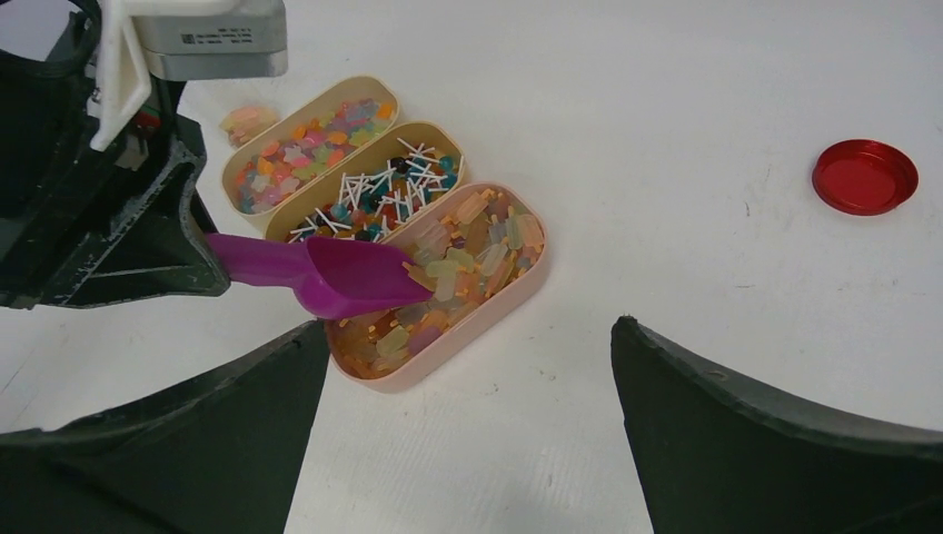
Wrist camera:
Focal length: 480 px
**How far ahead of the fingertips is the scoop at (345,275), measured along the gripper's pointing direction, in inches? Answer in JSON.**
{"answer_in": 4.8}

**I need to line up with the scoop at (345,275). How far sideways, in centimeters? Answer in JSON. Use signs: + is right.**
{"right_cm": -8.4}

